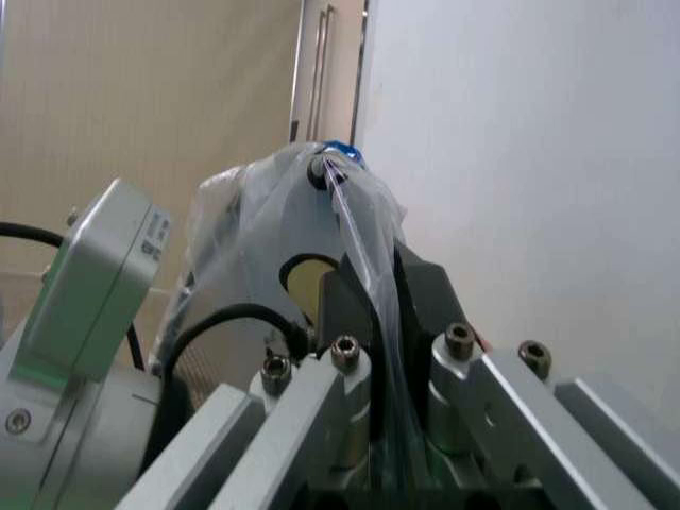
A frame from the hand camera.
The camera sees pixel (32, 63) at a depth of 1.42 meters.
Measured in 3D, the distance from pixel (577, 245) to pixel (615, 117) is 0.12 meters.
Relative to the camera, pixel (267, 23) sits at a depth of 1.78 meters.
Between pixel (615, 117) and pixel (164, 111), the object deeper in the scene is pixel (164, 111).
